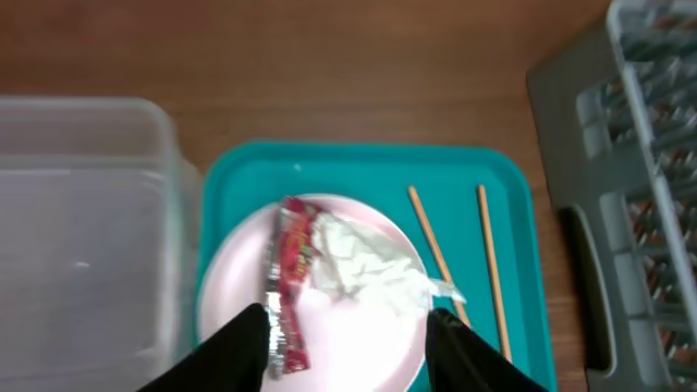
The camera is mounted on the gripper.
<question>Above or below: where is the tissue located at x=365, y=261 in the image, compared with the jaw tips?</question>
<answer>above</answer>
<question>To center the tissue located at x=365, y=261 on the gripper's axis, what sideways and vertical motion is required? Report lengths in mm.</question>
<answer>14 right / 112 down</answer>
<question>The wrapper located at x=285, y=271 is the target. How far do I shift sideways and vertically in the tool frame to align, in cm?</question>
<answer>4.8 left / 9.7 down</answer>
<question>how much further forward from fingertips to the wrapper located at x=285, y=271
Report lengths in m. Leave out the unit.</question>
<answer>0.146</answer>
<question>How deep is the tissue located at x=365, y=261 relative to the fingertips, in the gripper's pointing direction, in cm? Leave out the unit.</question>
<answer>17.9</answer>
